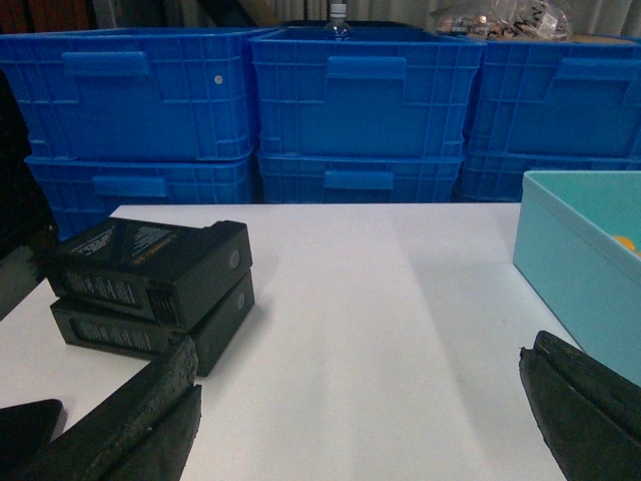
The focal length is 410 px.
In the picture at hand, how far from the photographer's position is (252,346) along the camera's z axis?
328 millimetres

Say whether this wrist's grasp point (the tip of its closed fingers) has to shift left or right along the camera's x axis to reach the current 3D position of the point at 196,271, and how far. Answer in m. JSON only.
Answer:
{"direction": "left", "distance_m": 0.098}

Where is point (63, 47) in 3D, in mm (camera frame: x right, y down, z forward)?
(-319, -244, 481)

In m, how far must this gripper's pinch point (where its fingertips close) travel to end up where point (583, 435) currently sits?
0.049

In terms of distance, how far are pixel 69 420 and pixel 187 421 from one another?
0.235 meters

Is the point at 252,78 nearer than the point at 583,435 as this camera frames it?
No

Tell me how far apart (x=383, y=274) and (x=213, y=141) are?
11.54 inches

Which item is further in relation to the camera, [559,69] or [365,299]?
[559,69]

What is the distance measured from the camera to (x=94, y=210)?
58.8 centimetres

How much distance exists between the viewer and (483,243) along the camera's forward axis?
0.479 meters

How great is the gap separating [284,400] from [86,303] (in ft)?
0.538

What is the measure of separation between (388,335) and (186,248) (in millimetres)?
176

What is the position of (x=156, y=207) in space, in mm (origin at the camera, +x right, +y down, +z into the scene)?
(-237, -59, 551)

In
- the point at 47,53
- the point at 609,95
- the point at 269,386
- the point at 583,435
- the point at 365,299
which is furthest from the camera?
the point at 609,95

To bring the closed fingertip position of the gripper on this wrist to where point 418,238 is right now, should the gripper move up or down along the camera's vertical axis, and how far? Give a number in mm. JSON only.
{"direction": "up", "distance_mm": 37}

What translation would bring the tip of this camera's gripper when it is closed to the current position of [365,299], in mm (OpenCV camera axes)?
(24, 23, 286)

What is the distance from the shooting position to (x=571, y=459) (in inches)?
3.45

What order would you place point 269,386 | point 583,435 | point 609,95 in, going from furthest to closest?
1. point 609,95
2. point 269,386
3. point 583,435

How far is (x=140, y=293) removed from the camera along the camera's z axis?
26.5cm

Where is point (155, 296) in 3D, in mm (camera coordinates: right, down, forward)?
(-113, 29, 261)

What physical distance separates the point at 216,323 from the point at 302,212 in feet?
0.894

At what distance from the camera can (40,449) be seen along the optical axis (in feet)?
0.796

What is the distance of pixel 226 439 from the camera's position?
256mm

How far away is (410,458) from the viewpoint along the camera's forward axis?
9.71 inches

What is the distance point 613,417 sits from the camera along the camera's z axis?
0.075 m

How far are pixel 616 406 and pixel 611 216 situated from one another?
0.428m

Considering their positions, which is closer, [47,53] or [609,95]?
[47,53]
